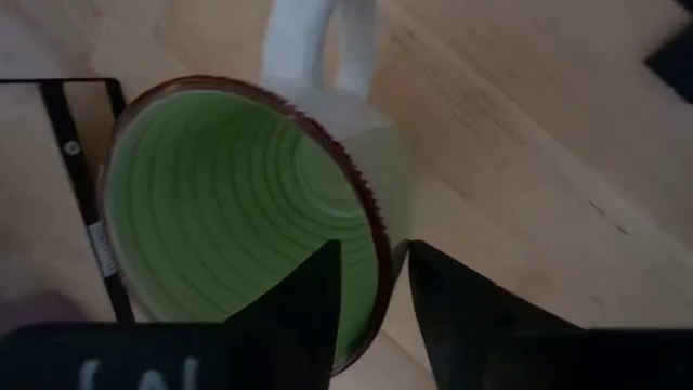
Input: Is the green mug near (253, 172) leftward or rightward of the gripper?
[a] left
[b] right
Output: [a]
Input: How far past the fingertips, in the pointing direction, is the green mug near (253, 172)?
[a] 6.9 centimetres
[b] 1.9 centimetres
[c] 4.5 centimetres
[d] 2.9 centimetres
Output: [c]
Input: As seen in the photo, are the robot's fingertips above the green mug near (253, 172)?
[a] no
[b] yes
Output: [a]
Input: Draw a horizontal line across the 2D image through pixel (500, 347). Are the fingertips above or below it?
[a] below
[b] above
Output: [b]
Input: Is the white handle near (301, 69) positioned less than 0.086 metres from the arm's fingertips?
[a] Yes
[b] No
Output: [a]
